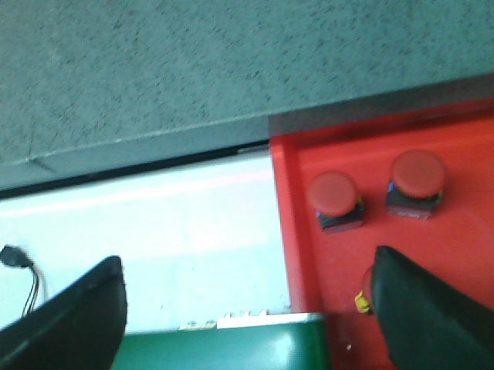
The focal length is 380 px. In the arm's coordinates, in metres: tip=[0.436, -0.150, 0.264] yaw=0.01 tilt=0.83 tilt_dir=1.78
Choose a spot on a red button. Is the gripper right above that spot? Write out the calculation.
Red button: at (332, 193)
Spot straight below the gripper: (307, 324)
Error right in the picture ≈ 0.028 m
Error up in the picture ≈ 0.092 m
Picture right, in the arm's axes = (cos(yaw), sin(yaw)) = (cos(0.01), sin(0.01)) = (1.000, 0.010)
Picture up, in the arm's axes = (-sin(yaw), cos(yaw)) = (-0.010, 1.000)
Move = error right · picture right + error up · picture up = 0.028 · (1.000, 0.010) + 0.092 · (-0.010, 1.000) = (0.027, 0.092) m
New position = tip + move = (0.436, -0.150) + (0.027, 0.092) = (0.463, -0.058) m
Distance to move = √(0.027² + 0.092²) = 0.096 m
Lined up (within 0.02 m)? 0.096 ≥ 0.02, so no
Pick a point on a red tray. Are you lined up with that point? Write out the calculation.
Red tray: at (451, 243)
Spot straight below the gripper: (307, 324)
Error right in the picture ≈ 0.121 m
Error up in the picture ≈ 0.065 m
Picture right, in the arm's axes = (cos(yaw), sin(yaw)) = (cos(0.01), sin(0.01)) = (1.000, 0.010)
Picture up, in the arm's axes = (-sin(yaw), cos(yaw)) = (-0.010, 1.000)
Move = error right · picture right + error up · picture up = 0.121 · (1.000, 0.010) + 0.065 · (-0.010, 1.000) = (0.120, 0.066) m
New position = tip + move = (0.436, -0.150) + (0.120, 0.066) = (0.556, -0.084) m
Distance to move = √(0.120² + 0.066²) = 0.137 m
Lined up (within 0.02 m)? 0.137 ≥ 0.02, so no
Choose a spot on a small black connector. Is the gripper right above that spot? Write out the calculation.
Small black connector: at (12, 256)
Spot straight below the gripper: (307, 324)
Error right in the picture ≈ -0.329 m
Error up in the picture ≈ 0.088 m
Picture right, in the arm's axes = (cos(yaw), sin(yaw)) = (cos(0.01), sin(0.01)) = (1.000, 0.010)
Picture up, in the arm's axes = (-sin(yaw), cos(yaw)) = (-0.010, 1.000)
Move = error right · picture right + error up · picture up = -0.329 · (1.000, 0.010) + 0.088 · (-0.010, 1.000) = (-0.330, 0.085) m
New position = tip + move = (0.436, -0.150) + (-0.330, 0.085) = (0.106, -0.065) m
Distance to move = √((-0.330)² + 0.085²) = 0.341 m
Lined up (within 0.02 m)? 0.341 ≥ 0.02, so no
